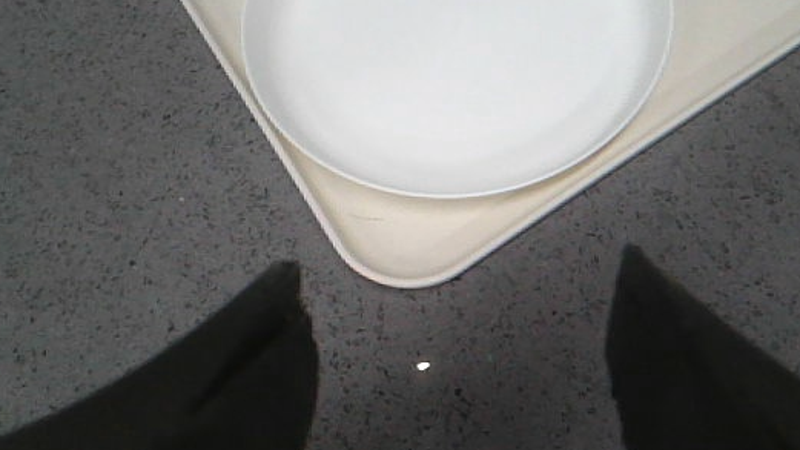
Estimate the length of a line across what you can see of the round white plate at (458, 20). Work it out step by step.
Physical span ≈ 18.0 cm
Edge pixels: (243, 23), (670, 23)
Apparent span = 670 − 243 = 427 px
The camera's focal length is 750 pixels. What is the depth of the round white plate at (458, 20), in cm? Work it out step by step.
Depth = focal length × physical span / apparent span = 750 × 18.0 / 427 = 31.6 cm
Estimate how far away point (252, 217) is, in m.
0.302
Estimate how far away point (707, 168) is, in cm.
29.7
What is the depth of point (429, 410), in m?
0.262
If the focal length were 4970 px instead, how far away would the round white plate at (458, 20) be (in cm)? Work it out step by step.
Depth = focal length × physical span / apparent span = 4970 × 18.0 / 427 = 209.5 cm
